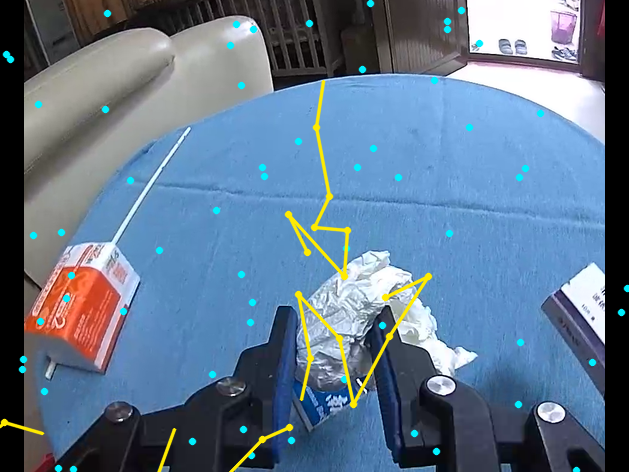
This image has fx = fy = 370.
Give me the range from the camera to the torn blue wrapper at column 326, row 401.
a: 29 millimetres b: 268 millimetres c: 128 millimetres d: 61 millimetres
b: 268 millimetres
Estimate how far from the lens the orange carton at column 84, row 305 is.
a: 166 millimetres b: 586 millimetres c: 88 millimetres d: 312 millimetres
d: 312 millimetres
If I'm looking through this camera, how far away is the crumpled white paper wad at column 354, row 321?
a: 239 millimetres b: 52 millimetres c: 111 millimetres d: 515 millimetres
c: 111 millimetres
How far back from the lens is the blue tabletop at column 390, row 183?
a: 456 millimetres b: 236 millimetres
a: 456 millimetres
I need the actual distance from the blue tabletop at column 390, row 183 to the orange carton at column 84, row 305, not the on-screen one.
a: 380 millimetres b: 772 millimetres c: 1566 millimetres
a: 380 millimetres
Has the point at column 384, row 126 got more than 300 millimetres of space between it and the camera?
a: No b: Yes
b: Yes
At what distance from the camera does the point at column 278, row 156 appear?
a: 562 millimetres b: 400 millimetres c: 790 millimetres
a: 562 millimetres
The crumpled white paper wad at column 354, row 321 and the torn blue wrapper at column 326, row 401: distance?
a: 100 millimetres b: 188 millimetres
b: 188 millimetres
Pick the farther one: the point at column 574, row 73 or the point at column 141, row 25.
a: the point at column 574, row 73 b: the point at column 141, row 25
b: the point at column 141, row 25
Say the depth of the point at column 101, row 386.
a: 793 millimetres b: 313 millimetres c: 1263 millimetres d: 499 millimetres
b: 313 millimetres
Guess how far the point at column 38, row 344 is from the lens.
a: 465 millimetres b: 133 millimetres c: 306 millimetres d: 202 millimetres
c: 306 millimetres
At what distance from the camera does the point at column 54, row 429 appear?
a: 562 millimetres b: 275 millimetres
b: 275 millimetres
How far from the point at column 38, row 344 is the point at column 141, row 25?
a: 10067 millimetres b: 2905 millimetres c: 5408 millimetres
b: 2905 millimetres
